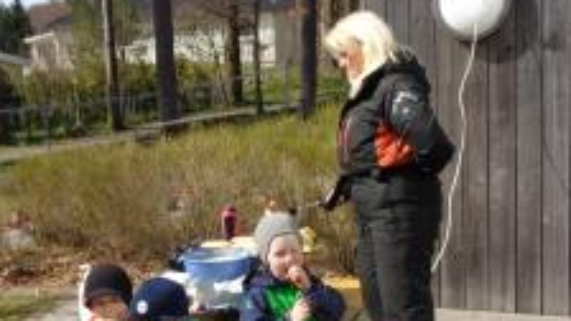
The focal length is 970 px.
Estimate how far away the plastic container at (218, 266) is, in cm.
503.1
